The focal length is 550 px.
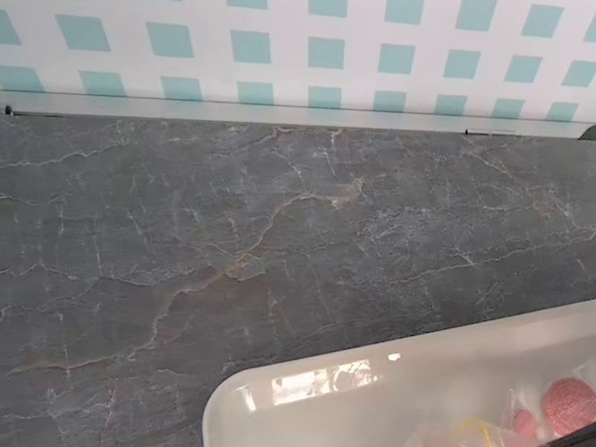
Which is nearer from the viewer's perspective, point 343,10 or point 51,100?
point 343,10

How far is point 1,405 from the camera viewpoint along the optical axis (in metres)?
0.379

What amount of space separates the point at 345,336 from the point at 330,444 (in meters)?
0.072

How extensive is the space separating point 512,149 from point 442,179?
0.265 feet

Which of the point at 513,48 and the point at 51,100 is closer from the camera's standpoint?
the point at 513,48

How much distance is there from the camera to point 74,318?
1.332 feet

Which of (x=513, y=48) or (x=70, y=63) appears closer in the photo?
(x=513, y=48)

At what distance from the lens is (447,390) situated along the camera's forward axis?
366 millimetres

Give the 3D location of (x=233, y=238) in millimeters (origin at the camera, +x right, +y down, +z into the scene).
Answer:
(-41, 12, 435)

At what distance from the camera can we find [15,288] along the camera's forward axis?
417 millimetres

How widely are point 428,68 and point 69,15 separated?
0.276 meters

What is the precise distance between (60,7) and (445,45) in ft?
0.951

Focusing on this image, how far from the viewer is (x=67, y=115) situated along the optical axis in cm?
49.0

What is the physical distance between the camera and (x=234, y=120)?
0.511 m

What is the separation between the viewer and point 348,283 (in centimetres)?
41.5

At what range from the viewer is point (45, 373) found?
38.8 centimetres

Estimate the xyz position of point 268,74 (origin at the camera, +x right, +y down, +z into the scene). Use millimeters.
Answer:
(-17, -119, 502)

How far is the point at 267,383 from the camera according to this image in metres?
0.362

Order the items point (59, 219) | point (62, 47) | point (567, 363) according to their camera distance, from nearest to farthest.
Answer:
point (567, 363) → point (59, 219) → point (62, 47)

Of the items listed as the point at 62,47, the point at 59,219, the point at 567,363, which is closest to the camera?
the point at 567,363

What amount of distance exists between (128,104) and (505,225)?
0.332m

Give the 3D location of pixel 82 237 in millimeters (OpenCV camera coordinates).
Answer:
(-140, 11, 437)

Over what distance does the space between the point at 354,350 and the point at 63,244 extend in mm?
213
